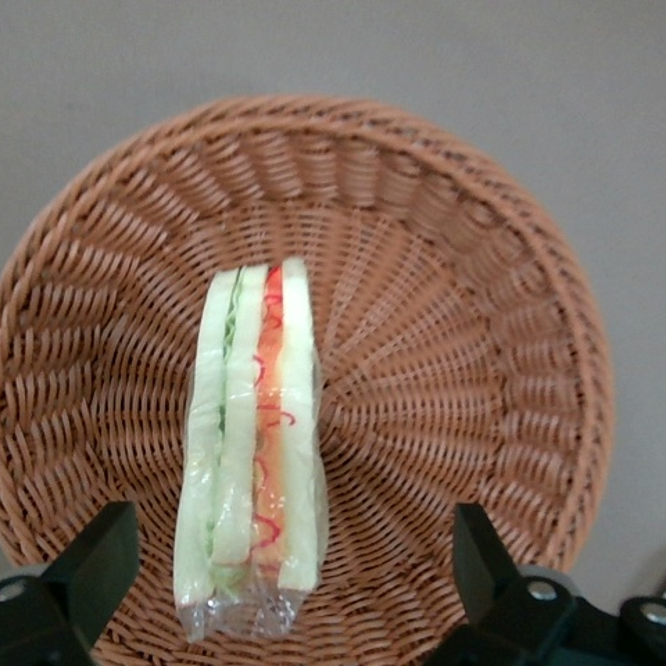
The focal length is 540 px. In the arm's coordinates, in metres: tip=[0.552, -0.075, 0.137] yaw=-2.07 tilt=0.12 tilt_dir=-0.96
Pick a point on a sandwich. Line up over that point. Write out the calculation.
Sandwich: pixel (250, 432)
Where the gripper would land: (301, 481)
Offset right in the picture ≈ -0.018 m
Offset up in the picture ≈ 0.016 m
Picture right, in the arm's axes = (cos(yaw), sin(yaw)) = (cos(-2.07), sin(-2.07)) = (-0.479, -0.878)
Picture up, in the arm's axes = (-sin(yaw), cos(yaw)) = (0.878, -0.479)
Move = offset right × picture right + offset up × picture up = -0.018 × (-0.479, -0.878) + 0.016 × (0.878, -0.479) = (0.023, 0.008) m
New position = tip + move = (0.552, -0.075) + (0.023, 0.008) = (0.575, -0.067) m
Length of the move = √(0.023² + 0.008²) = 0.024 m
Lined up already (within 0.02 m)? 0.024 ≥ 0.02, so no
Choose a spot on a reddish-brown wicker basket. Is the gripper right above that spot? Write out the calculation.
Reddish-brown wicker basket: pixel (475, 319)
Where the gripper would land: (301, 481)
Offset right in the picture ≈ 0.093 m
Offset up in the picture ≈ 0.054 m
Picture right, in the arm's axes = (cos(yaw), sin(yaw)) = (cos(-2.07), sin(-2.07)) = (-0.479, -0.878)
Picture up, in the arm's axes = (-sin(yaw), cos(yaw)) = (0.878, -0.479)
Move = offset right × picture right + offset up × picture up = 0.093 × (-0.479, -0.878) + 0.054 × (0.878, -0.479) = (0.003, -0.108) m
New position = tip + move = (0.552, -0.075) + (0.003, -0.108) = (0.555, -0.183) m
Length of the move = √(0.003² + (-0.108)²) = 0.108 m
Lined up (within 0.02 m)? 0.108 ≥ 0.02, so no
